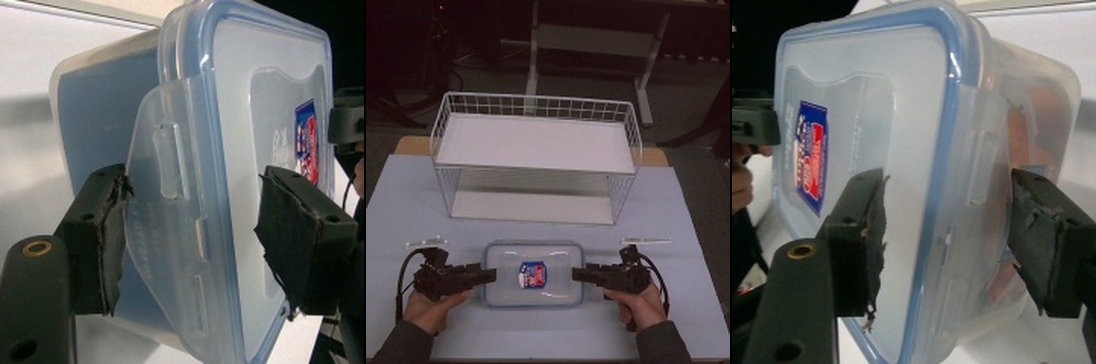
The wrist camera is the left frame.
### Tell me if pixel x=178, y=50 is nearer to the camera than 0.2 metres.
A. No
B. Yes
B. Yes

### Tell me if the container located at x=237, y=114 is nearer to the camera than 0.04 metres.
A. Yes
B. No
B. No

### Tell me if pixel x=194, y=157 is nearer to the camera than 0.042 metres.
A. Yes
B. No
B. No

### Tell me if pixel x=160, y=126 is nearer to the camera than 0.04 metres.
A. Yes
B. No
B. No

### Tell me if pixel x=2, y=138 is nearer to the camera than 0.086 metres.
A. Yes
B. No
B. No

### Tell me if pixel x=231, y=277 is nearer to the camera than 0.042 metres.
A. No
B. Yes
A. No

